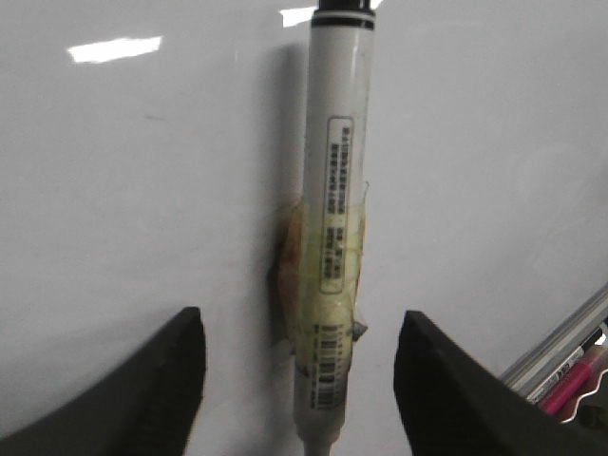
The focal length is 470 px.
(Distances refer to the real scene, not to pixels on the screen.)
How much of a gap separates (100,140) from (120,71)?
0.016 meters

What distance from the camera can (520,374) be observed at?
0.237 m

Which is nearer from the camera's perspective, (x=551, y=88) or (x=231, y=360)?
(x=231, y=360)

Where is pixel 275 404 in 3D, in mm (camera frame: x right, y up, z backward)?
(-9, -63, -151)

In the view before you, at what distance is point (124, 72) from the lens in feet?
0.342

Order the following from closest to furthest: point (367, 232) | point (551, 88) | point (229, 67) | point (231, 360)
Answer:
point (229, 67) < point (231, 360) < point (367, 232) < point (551, 88)

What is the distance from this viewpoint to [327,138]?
0.101 metres

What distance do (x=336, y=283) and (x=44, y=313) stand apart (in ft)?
0.217

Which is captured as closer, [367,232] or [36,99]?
[36,99]

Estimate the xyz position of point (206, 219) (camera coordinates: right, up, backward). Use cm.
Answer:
(-2.6, -0.3, -12.3)

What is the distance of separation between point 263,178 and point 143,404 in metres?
0.070

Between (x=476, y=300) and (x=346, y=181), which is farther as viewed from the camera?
(x=476, y=300)

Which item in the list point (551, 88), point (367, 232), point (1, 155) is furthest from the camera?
point (551, 88)

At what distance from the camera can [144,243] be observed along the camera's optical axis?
0.378 feet

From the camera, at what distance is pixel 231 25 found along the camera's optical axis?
0.115m

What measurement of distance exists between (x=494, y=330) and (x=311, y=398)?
0.135 m

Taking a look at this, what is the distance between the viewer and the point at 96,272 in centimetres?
11.0

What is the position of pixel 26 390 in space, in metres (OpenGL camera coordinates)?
(-0.063, -0.041, -0.107)

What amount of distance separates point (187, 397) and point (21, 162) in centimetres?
5.8

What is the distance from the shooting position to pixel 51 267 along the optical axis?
0.104m

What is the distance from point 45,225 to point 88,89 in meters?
0.031

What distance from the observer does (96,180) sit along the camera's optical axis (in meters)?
0.106

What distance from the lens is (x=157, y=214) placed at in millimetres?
115
